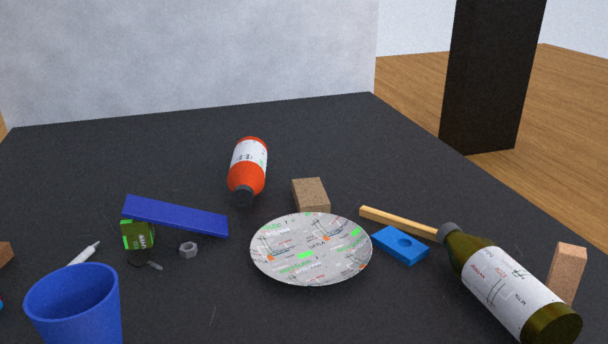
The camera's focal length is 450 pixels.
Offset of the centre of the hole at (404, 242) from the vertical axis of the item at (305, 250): 11.7 centimeters
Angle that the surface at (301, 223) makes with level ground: 26°
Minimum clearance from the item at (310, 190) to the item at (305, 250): 0.5 centimeters
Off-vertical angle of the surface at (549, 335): 0°
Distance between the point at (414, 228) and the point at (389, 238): 4.3 centimeters
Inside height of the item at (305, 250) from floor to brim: 1.1 centimeters
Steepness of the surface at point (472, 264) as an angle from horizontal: 55°
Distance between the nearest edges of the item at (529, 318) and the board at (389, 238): 1.2 centimeters
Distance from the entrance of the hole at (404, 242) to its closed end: 0.6 centimeters
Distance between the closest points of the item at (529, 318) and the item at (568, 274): 1.7 centimeters
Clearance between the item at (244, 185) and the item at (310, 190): 4.1 centimeters
